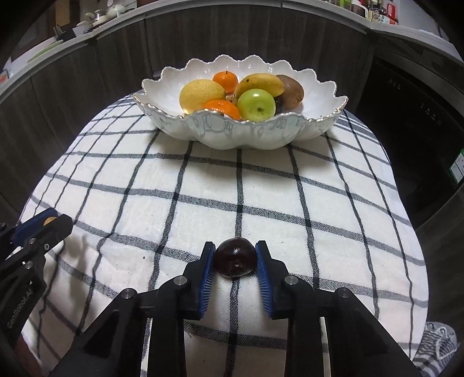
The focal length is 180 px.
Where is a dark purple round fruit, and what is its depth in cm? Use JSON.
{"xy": [234, 259], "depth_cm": 10.2}
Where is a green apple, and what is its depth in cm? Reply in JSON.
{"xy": [257, 105], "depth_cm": 18.3}
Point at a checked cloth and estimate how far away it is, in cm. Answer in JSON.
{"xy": [145, 197], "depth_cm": 15.7}
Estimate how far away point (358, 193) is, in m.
0.16
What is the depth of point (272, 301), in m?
0.06
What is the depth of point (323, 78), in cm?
54.9
